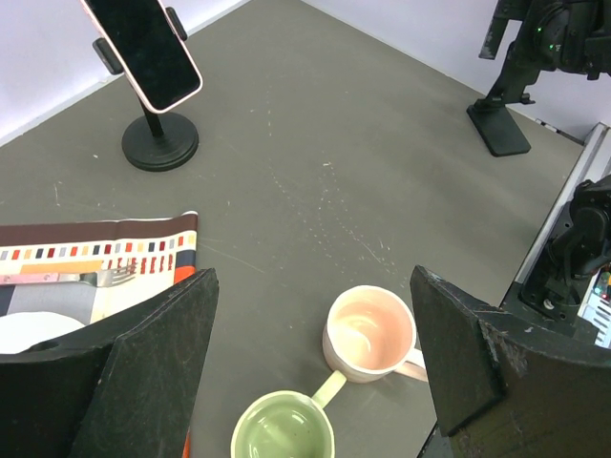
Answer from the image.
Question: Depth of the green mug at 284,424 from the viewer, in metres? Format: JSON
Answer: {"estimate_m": 0.385}

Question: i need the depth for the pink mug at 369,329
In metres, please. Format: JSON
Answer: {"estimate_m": 0.443}

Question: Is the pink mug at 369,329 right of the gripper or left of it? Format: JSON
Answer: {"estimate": "right"}

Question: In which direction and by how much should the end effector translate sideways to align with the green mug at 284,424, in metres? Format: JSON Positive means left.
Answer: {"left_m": 0.027}

